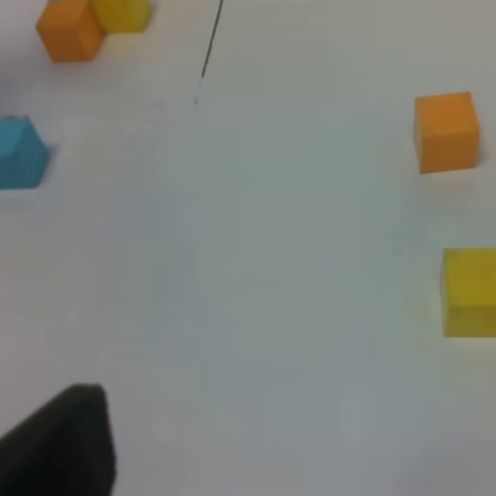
The gripper's remaining advance to be level with the yellow cube at [479, 279] is 211 mm.
The off-center distance of the orange block at [447, 131] from the gripper centerline is 98 mm to the right.
The lateral correction needed for the yellow cube at [479, 279] is to the right.
Measured sideways from the fingers, the position of the blue block at [13, 157] is 194 mm to the left.
In the gripper's forward direction, the gap from the tips to the blue block at [13, 157] measures 329 mm.
The picture puts the orange block at [447, 131] at a depth of 419 mm.
